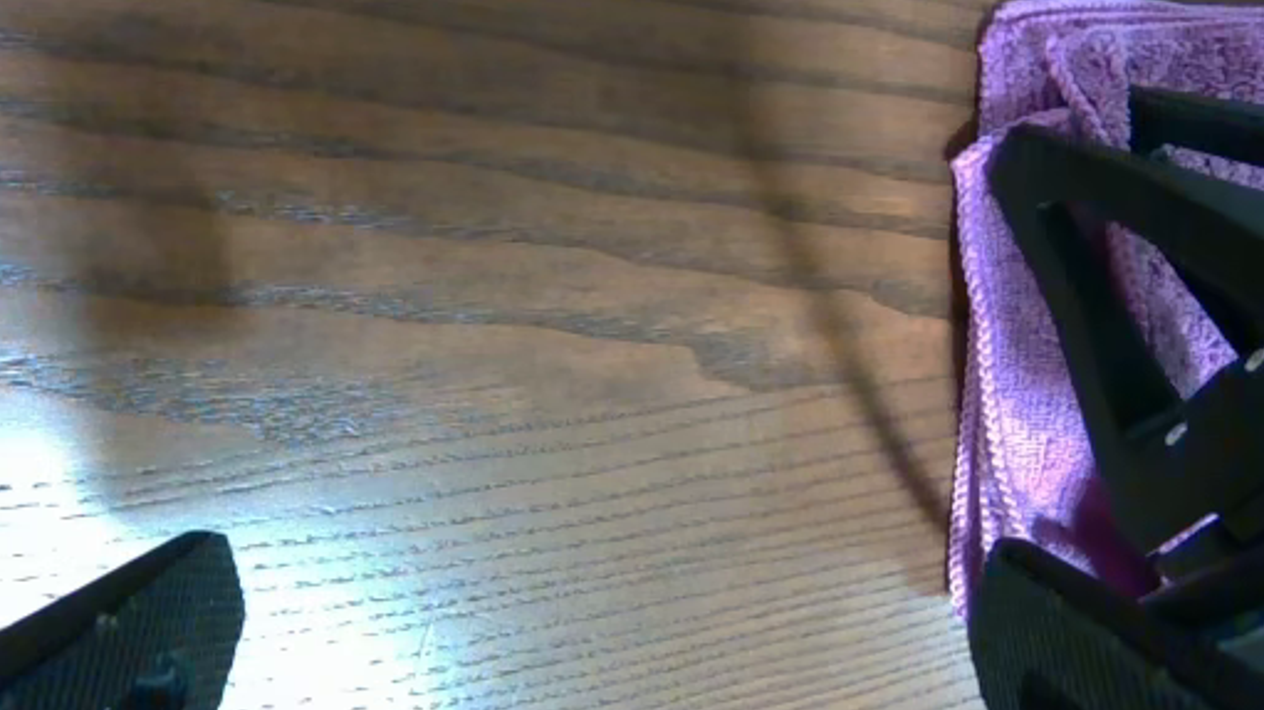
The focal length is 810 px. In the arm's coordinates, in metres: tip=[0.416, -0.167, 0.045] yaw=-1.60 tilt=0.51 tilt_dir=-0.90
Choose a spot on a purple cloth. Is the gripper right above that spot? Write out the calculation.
Purple cloth: at (1072, 45)
Going straight down, the gripper lands at: (474, 441)
Offset right in the picture ≈ 0.132 m
Offset up in the picture ≈ 0.076 m
Picture right, in the arm's axes = (cos(yaw), sin(yaw)) = (cos(-1.60), sin(-1.60)) = (-0.029, -1.000)
Picture up, in the arm's axes = (-sin(yaw), cos(yaw)) = (1.000, -0.029)
Move = offset right * picture right + offset up * picture up = 0.132 * (-0.029, -1.000) + 0.076 * (1.000, -0.029) = (0.072, -0.134) m
Goal = tip + move = (0.416, -0.167) + (0.072, -0.134) = (0.488, -0.301) m
Distance to move = sqrt(0.072^2 + (-0.134)^2) = 0.152 m
Lined up (within 0.02 m)? 0.152 >= 0.02, so no
